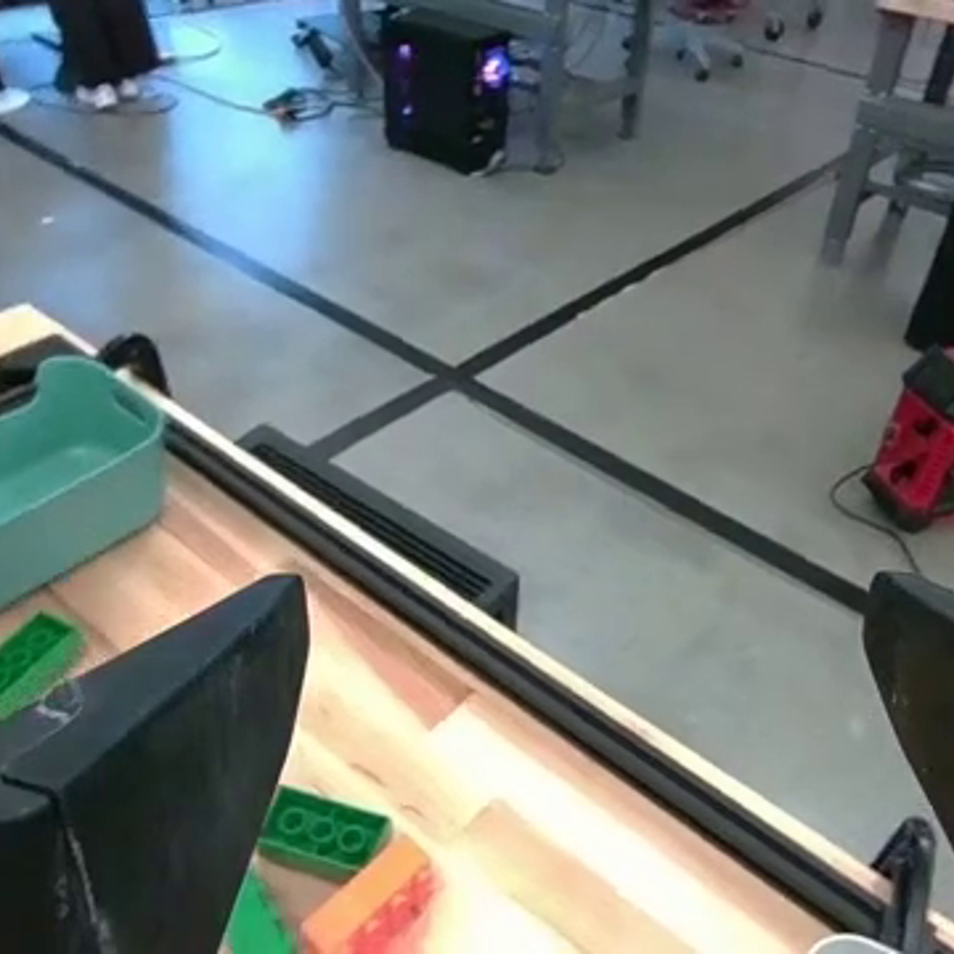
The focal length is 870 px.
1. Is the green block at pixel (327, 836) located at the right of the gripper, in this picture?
No.
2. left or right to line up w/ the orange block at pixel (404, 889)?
left
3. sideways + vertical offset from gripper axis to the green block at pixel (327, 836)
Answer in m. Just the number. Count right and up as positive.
[-0.115, -0.279]
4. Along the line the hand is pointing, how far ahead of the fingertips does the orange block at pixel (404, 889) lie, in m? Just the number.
0.220
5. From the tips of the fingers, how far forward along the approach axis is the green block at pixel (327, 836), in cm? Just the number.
25.5
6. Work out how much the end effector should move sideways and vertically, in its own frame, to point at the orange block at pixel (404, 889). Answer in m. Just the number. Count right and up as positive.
[-0.070, -0.278]
